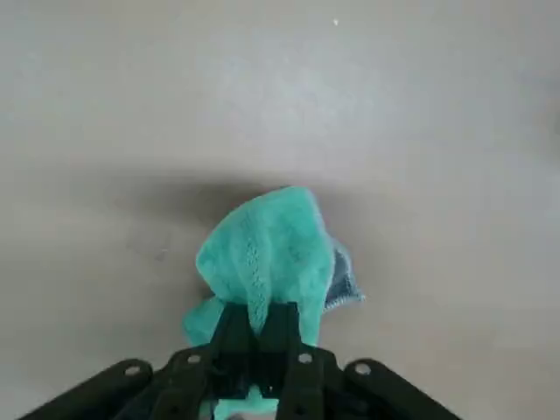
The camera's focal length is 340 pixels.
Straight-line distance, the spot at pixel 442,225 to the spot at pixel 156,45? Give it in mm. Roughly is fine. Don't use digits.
Two hundred twenty-seven millimetres.
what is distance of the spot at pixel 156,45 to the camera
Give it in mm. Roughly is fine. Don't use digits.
Two hundred twelve millimetres.
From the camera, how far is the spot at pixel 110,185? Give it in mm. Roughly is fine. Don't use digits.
Two hundred twenty-eight millimetres.
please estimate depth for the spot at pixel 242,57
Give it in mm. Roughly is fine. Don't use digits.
Two hundred fifteen millimetres.
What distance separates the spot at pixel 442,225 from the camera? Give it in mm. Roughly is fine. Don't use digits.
Two hundred forty-two millimetres.
